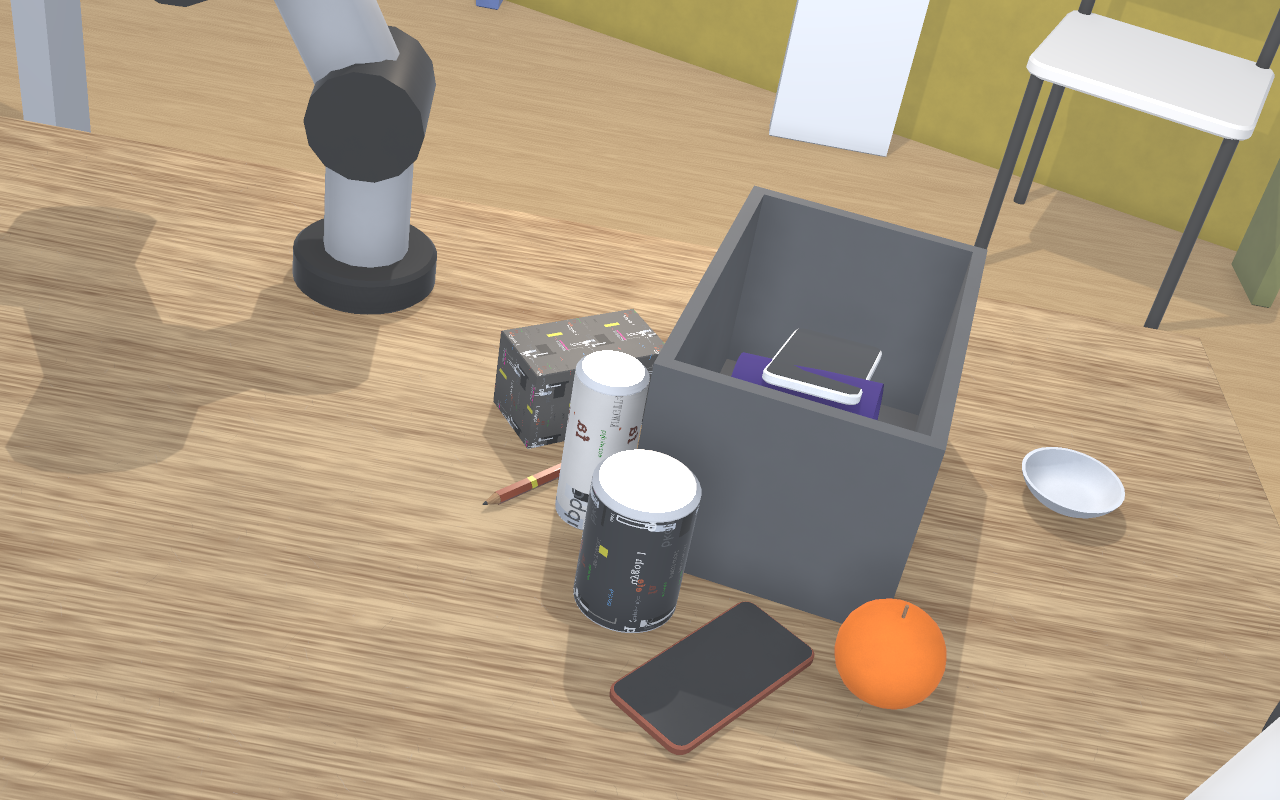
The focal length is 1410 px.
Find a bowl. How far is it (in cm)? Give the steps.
Position in the image: (1072, 482)
Edges: (1022, 467), (1123, 500)
Size in the image = sqrt((1123 - 1022)**2 + (500 - 467)**2) = 106 px
Real size ~ 8.5 cm
Distance from the camera = focal length * real size / size in the image = 1410 * 8.5 / 106 = 113.1 cm
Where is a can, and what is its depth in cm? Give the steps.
Position in the image: (599, 424)
Edges: (565, 435), (636, 446)
Size in the image = sqrt((636 - 565)**2 + (446 - 435)**2) = 72 px
Real size ~ 5.2 cm
Distance from the camera = focal length * real size / size in the image = 1410 * 5.2 / 72 = 101.8 cm
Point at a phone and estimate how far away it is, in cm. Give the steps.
Position in the image: (822, 358)
Edges: (777, 353), (870, 378)
Size in the image = sqrt((870 - 777)**2 + (378 - 353)**2) = 96 px
Real size ~ 7.4 cm
Distance from the camera = focal length * real size / size in the image = 1410 * 7.4 / 96 = 108.7 cm
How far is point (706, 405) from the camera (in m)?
0.948
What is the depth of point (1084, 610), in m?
1.066
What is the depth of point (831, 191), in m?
3.183
